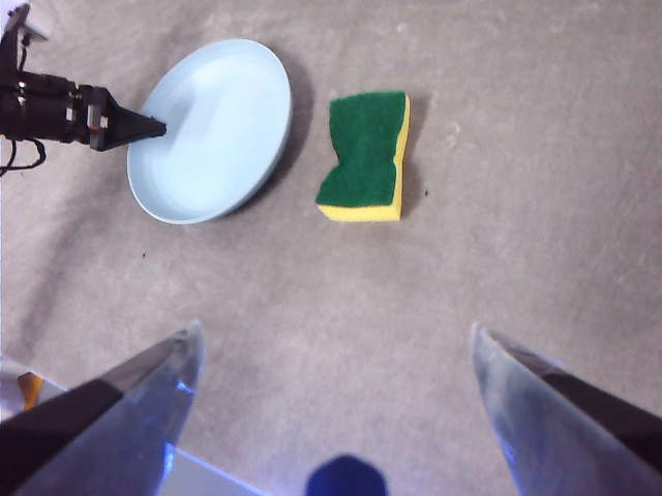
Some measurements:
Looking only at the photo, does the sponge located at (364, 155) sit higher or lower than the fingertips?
higher
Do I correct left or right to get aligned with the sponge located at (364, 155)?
right
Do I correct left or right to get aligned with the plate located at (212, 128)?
left
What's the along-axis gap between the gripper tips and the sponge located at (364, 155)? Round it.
25 centimetres
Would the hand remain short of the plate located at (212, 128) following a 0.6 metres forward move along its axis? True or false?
false
